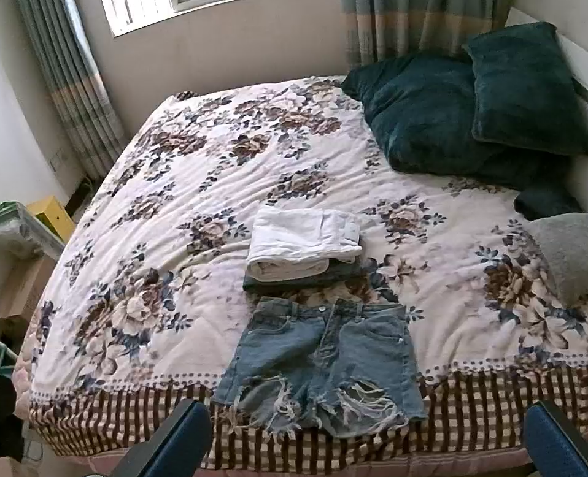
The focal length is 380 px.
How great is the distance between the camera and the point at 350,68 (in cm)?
195.3

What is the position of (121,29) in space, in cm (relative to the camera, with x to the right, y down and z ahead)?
(-117.9, -138.9, 202.4)

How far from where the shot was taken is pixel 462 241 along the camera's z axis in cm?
95.7

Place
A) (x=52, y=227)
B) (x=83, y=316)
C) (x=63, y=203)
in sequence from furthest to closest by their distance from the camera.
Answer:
(x=63, y=203), (x=52, y=227), (x=83, y=316)

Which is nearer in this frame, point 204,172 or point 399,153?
point 399,153

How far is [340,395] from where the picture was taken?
0.705 meters

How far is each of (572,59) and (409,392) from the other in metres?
1.276

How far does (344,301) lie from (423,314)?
19.0 centimetres

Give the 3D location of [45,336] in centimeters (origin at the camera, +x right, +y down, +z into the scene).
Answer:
(-82.7, 27.0, 101.0)

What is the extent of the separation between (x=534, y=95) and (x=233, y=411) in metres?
1.227

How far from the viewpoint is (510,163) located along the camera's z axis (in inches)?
41.53

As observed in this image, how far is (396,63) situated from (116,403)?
1.645 m

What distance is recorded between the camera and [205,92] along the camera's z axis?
2.247m

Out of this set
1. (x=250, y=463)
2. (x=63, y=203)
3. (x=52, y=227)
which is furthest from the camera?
(x=63, y=203)

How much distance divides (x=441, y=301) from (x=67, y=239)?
6.828 ft

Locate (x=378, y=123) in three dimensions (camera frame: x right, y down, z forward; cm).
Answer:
(29.0, -42.5, 131.5)

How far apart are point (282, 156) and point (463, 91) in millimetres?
680

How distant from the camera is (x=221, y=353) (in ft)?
2.764

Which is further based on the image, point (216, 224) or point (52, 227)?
point (52, 227)

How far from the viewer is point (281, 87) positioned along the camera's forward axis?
182.7 centimetres

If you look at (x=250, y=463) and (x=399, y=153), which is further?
(x=399, y=153)

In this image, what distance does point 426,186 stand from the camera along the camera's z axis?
1.142 m

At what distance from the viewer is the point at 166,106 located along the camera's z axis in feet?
6.477
